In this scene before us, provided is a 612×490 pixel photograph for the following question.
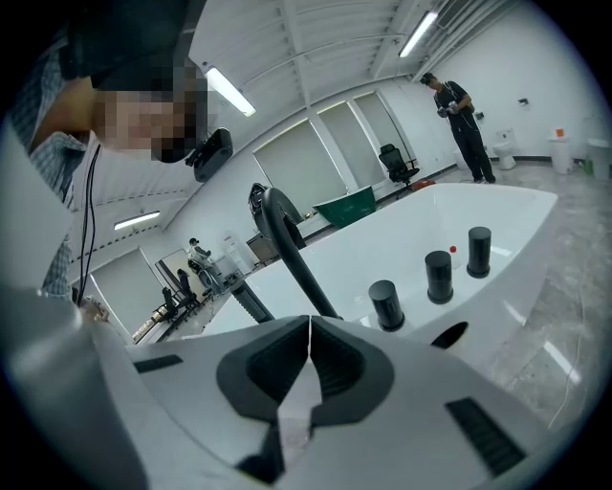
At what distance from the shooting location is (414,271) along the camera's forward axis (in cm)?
72.0

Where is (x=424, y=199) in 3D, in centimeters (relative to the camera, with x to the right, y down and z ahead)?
(69.5, -26.9, 71.6)

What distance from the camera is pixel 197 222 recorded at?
11.197 feet

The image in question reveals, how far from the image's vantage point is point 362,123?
2.482m

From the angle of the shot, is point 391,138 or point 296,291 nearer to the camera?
point 296,291

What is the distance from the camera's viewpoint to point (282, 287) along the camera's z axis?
913 mm

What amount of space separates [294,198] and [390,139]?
2.643 meters

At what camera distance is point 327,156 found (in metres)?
2.916

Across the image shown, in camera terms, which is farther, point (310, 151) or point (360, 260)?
point (310, 151)

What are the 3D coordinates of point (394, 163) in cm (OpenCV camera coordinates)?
(175.2, -166.6, 248.4)

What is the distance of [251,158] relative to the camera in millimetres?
2886

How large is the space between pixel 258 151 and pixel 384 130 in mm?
2934

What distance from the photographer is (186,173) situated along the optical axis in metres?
2.441

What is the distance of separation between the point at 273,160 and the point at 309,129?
3.504ft

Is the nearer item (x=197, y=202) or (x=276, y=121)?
(x=276, y=121)

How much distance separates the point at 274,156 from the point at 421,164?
3372 millimetres

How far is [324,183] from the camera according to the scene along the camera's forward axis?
10.247 ft

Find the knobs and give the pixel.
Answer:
[437,277]
